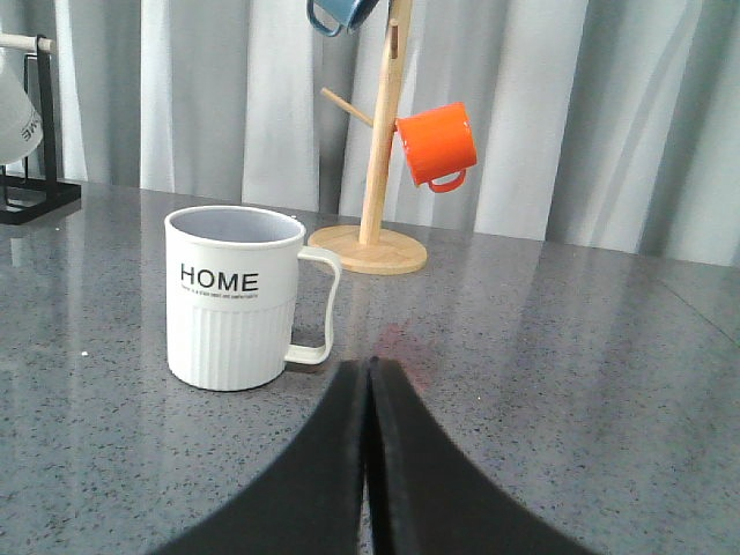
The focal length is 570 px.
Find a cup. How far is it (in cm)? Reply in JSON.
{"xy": [232, 257], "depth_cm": 31.1}
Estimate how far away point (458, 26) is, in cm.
69.0
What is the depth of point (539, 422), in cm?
35.7
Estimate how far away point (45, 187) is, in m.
0.634
